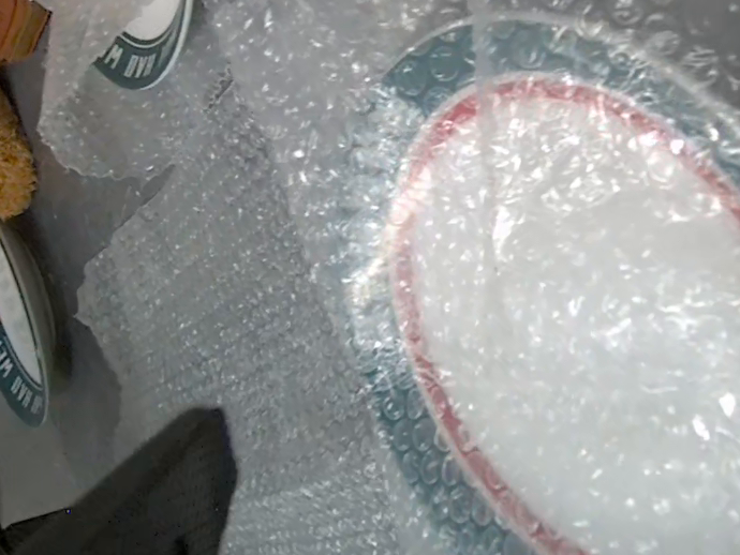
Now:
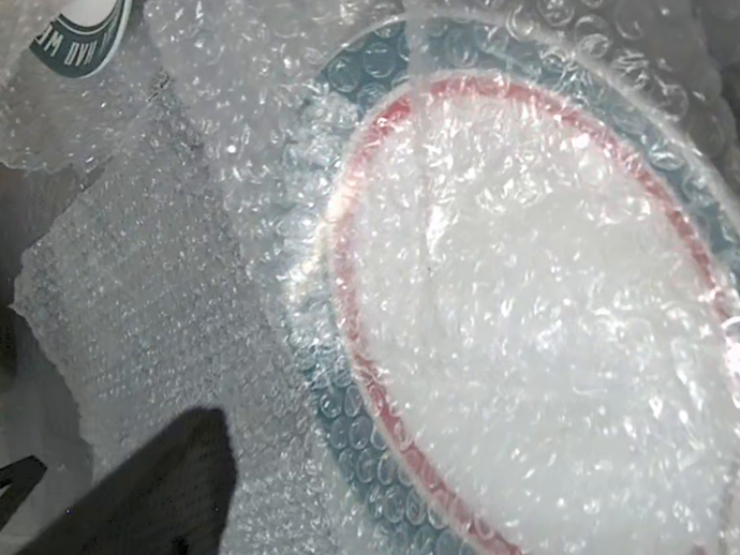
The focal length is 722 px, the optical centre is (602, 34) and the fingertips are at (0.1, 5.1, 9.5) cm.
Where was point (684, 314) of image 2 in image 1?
out of view
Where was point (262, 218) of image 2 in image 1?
[328, 221]
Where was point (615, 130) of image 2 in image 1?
[683, 127]
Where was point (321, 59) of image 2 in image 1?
[387, 63]
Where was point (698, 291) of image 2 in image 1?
out of view
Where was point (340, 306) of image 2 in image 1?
[402, 309]
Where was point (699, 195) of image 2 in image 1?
out of view
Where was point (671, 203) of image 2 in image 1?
out of view
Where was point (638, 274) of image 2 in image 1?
[709, 271]
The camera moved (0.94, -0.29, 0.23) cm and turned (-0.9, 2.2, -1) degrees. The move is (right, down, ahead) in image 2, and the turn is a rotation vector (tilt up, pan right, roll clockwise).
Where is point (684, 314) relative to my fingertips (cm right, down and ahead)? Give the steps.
Same point in image 1: out of view, so can't triangulate
Depth ≈ 18.2 cm
Right of the camera ≈ 2.1 cm
Down from the camera ≈ 6.6 cm
From the fingertips = (right, down, depth) - fingertips = (2.1, 6.6, 18.2) - (0.1, 5.1, 9.5) = (2.0, 1.5, 8.7) cm
Between the fingers? no
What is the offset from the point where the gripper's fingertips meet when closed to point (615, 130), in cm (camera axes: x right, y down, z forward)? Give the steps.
Same point in image 1: (683, 127)
Lens distortion: small
Without the rotation = (683, 127) rotated by (0.9, -2.2, 1) degrees = (653, 116)
Shift in x = 653 - 615 = 38 px
Pixels from centre = 653 - 602 = 51 px
Depth = (focal length × move right - pixels from centre × move ahead) / shift = (722 × 0.94 - 51 × 0.23) / 38 = (678.68 - 11.73) / 38 = 666.95 / 38 = 17.6 cm
Right of the camera = (x - centre x) × depth / focal length = (615 - 602) × 17.6 / 722 = 0.3 cm
Down from the camera = (y - centre y) × depth / focal length = (130 - 34) × 17.6 / 722 = 2.3 cm
From the fingertips = (right, down, depth) - fingertips = (0.3, 2.3, 17.6) - (0.1, 5.1, 9.5) = (0.2, -2.8, 8.1) cm
Between the fingers? no
